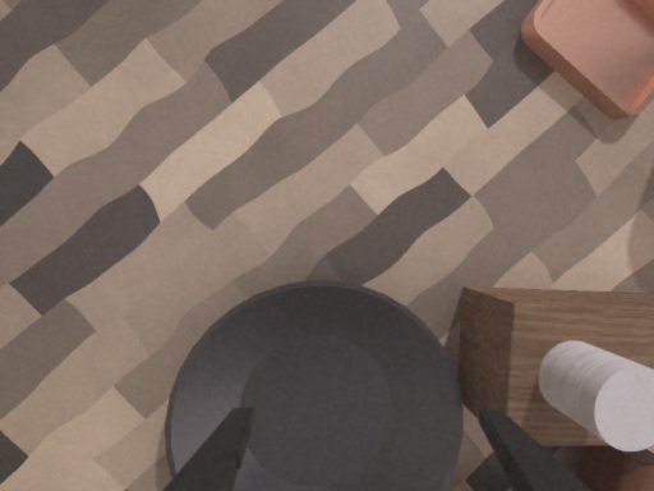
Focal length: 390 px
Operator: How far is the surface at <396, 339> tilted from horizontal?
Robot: Approximately 36 degrees
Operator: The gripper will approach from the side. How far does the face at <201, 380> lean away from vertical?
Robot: Approximately 54 degrees
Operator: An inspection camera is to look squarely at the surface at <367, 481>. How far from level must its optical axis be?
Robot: Approximately 63 degrees
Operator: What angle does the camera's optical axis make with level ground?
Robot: Approximately 84 degrees
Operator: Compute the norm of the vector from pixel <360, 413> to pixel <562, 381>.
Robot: Approximately 10.8 cm
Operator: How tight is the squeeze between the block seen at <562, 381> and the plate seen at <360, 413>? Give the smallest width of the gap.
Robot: Approximately 0.7 cm
